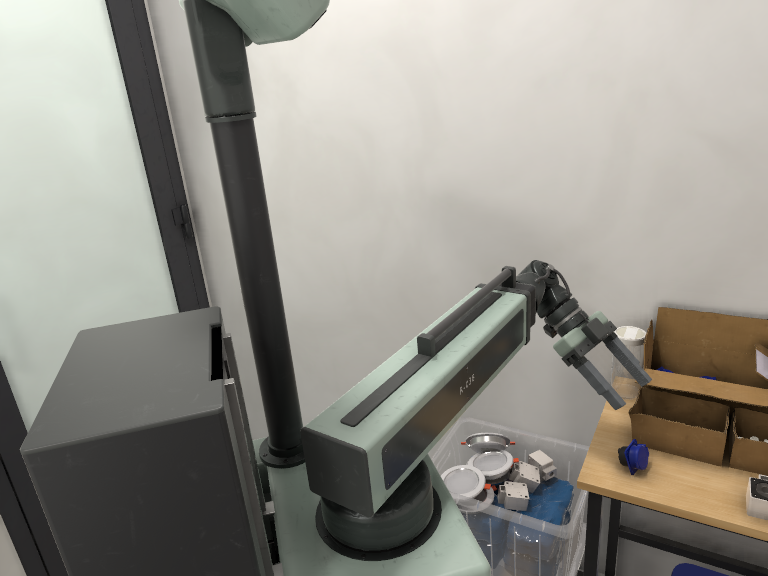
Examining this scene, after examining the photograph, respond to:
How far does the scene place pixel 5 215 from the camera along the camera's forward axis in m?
1.433

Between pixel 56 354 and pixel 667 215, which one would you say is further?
pixel 56 354

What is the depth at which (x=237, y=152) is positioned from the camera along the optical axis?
27.20 inches

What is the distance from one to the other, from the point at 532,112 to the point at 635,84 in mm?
211

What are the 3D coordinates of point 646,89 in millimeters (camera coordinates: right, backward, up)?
(517, -1148, 391)

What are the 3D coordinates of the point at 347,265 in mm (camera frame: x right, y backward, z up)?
(-106, -1687, 65)

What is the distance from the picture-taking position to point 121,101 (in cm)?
166.7

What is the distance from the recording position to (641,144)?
118.9 centimetres

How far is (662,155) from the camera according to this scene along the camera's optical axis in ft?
3.862

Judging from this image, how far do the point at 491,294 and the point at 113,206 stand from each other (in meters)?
1.226

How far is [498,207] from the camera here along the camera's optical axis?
4.567 feet

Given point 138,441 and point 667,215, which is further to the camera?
point 667,215

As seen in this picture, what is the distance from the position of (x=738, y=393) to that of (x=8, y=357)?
1.666 metres

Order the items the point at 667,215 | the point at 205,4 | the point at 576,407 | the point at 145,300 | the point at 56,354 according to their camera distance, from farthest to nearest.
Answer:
the point at 145,300, the point at 56,354, the point at 576,407, the point at 667,215, the point at 205,4

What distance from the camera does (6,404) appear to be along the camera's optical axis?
4.847 feet

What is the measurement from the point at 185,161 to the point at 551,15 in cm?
119.3

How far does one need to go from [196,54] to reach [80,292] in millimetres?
1197

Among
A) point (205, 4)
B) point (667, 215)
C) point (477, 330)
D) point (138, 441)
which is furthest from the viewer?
point (667, 215)

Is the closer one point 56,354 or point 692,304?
point 692,304

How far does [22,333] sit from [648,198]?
1542 millimetres

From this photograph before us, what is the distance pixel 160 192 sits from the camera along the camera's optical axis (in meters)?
1.804

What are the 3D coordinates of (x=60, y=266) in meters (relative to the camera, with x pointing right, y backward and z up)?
(-0.871, -1.570, 0.058)

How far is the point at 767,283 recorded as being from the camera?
1168 millimetres
